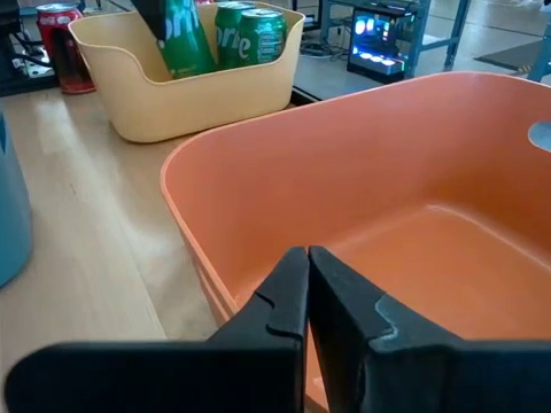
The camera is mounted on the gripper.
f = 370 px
farther one between the spot at pixel <450, 235> and the spot at pixel <251, 202>: the spot at pixel <450, 235>
farther from lens, the spot at pixel <367, 184> or the spot at pixel <187, 332>: the spot at pixel <367, 184>
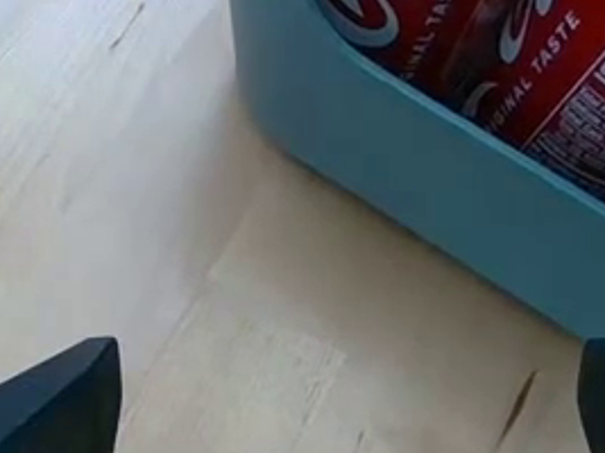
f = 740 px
farther one between the spot at pixel <261, 148> and the spot at pixel <21, 356>: the spot at pixel <261, 148>
farther from lens, the spot at pixel <495, 157> or the spot at pixel <105, 257>: the spot at pixel <105, 257>
